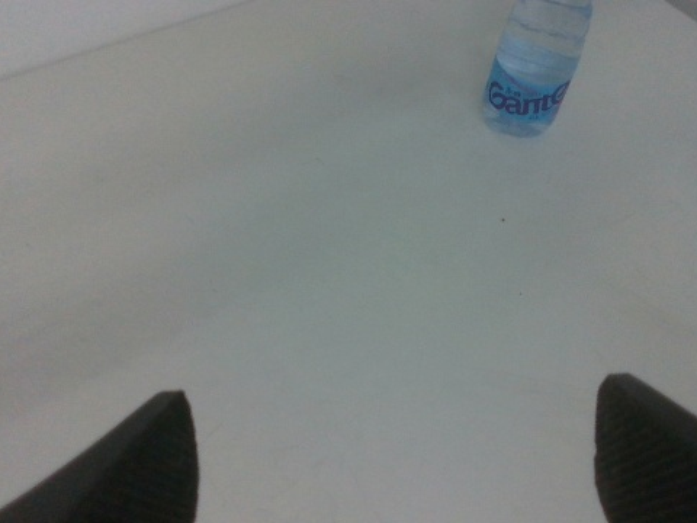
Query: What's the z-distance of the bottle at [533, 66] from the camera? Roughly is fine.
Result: 49 centimeters.
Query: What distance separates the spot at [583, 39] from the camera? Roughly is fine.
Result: 50 centimeters.
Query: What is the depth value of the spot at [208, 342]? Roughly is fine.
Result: 43 centimeters.
